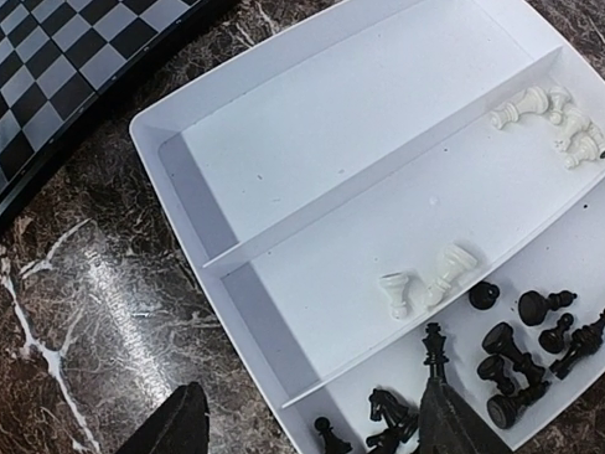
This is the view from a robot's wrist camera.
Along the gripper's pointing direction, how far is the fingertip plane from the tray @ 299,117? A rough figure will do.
20 centimeters

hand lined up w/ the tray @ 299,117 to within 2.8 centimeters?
yes

